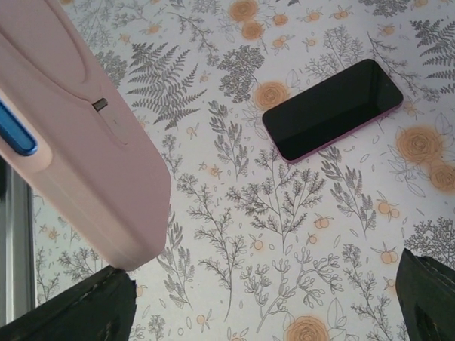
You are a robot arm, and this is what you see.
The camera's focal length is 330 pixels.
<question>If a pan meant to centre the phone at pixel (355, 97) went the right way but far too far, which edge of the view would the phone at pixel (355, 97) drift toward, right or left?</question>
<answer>Left.</answer>
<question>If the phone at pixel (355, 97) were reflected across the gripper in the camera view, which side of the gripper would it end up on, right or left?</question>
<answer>Left.</answer>
